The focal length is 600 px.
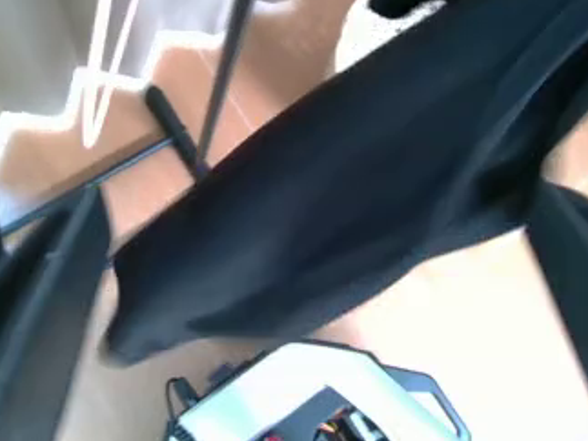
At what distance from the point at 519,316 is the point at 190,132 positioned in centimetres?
83.9

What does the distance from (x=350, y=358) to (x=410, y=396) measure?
0.406ft

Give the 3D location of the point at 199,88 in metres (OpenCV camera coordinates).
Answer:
(-0.209, -0.294, 1.299)

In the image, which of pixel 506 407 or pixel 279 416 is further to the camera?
pixel 506 407

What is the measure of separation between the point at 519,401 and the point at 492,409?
0.223ft

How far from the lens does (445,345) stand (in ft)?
4.221

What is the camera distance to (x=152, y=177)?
4.079ft

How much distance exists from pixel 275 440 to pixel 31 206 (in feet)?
2.177

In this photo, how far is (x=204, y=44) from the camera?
1.320 meters

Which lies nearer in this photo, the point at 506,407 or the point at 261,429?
the point at 261,429

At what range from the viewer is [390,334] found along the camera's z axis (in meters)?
1.266

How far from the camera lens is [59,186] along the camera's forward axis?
119.7cm

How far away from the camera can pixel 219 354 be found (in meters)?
1.191

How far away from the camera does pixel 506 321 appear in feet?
4.352

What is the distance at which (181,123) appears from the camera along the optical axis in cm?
125.8

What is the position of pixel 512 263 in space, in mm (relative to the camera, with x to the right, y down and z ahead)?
(498, 95, 1356)

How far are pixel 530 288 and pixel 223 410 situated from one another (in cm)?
77.8

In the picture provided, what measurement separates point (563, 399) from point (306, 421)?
65.7cm

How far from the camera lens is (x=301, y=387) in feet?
3.301

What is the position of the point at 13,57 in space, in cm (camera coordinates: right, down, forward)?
(-43.3, -25.3, 89.8)
